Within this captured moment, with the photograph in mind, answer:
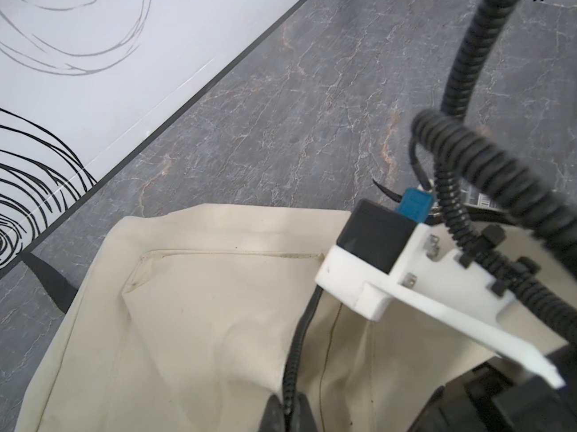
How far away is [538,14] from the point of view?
0.437 metres

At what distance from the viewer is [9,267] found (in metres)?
0.380

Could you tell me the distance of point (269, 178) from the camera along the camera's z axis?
0.371 meters

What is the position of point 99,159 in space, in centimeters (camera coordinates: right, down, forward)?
(-27.5, -7.5, 43.9)

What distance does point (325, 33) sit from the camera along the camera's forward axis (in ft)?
1.644

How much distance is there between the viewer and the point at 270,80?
1.522 ft

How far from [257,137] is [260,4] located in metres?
0.269

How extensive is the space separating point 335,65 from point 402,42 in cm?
10.3

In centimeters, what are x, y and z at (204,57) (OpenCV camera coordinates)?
(-13.5, -23.6, 49.6)

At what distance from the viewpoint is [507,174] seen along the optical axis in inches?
2.46

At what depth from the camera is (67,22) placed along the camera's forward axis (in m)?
0.356

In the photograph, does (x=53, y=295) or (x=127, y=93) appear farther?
(x=127, y=93)

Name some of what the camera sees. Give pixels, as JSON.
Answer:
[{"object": "backpack", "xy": [186, 334]}]

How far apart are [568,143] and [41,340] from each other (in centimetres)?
60.0

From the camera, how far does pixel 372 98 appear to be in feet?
1.346

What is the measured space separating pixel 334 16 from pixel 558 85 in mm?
335

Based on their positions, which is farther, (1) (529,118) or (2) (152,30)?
(2) (152,30)

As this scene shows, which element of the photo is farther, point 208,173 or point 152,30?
point 152,30
